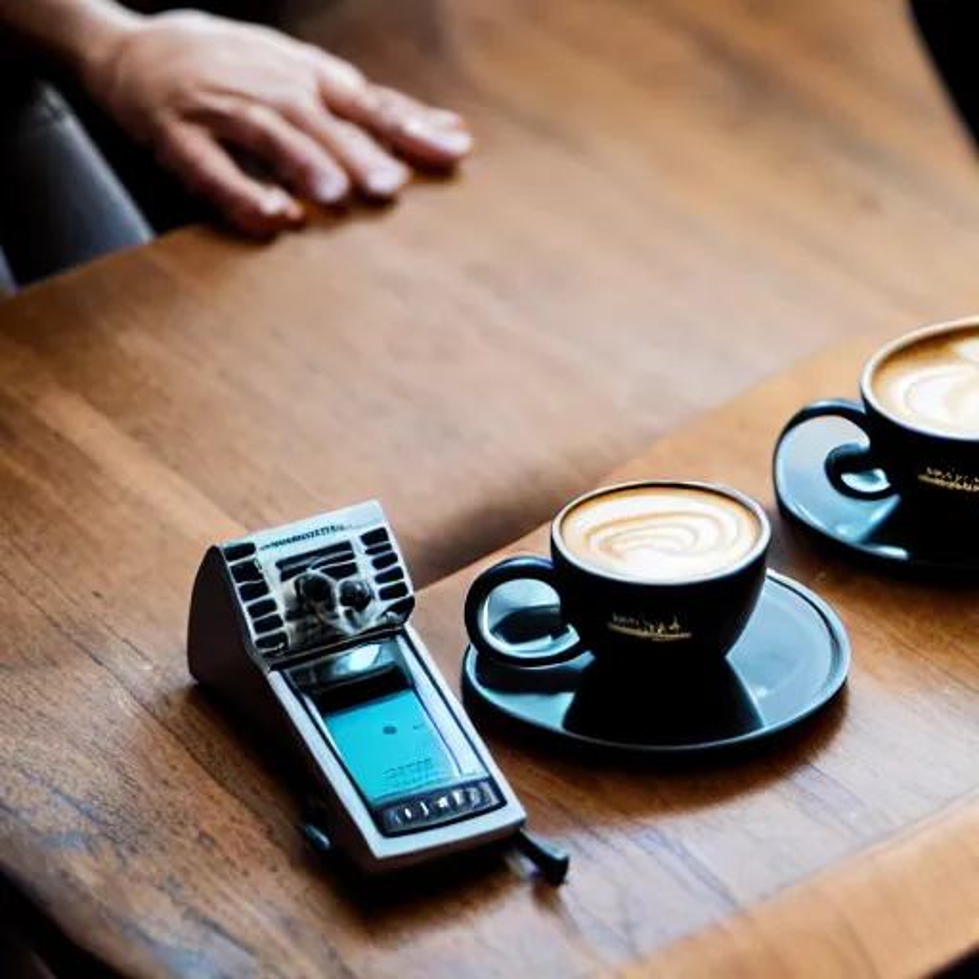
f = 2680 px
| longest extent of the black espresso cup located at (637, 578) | 117 mm |
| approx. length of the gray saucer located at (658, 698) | 143 mm |
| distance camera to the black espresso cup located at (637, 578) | 982 mm |
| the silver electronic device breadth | 66 mm |
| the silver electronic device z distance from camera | 999 mm |
